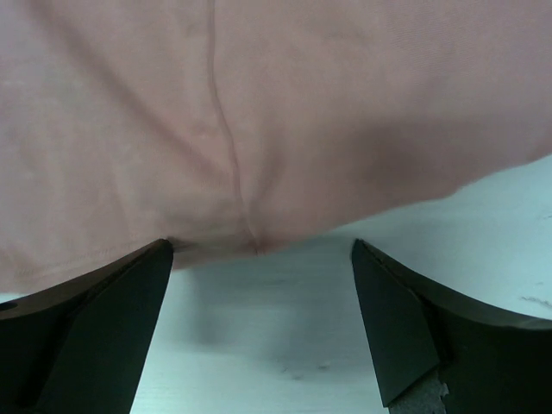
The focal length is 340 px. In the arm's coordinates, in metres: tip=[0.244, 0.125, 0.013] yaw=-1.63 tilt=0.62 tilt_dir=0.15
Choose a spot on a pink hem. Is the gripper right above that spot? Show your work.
Pink hem: pixel (262, 245)
Spot straight below the gripper: (264, 245)
Error right in the picture ≈ 0.000 m
Error up in the picture ≈ 0.000 m
Picture right, in the arm's axes = (cos(yaw), sin(yaw)) = (cos(-1.63), sin(-1.63)) = (-0.059, -0.998)
Picture up, in the arm's axes = (-sin(yaw), cos(yaw)) = (0.998, -0.059)
Move = error right × picture right + error up × picture up = 0.000 × (-0.059, -0.998) + 0.000 × (0.998, -0.059) = (0.000, 0.000) m
New position = tip + move = (0.244, 0.125) + (0.000, 0.000) = (0.244, 0.125) m
Length of the move = √(0.000² + 0.000²) = 0.000 m
Lined up (within 0.02 m)? 0.000 < 0.02, so yes
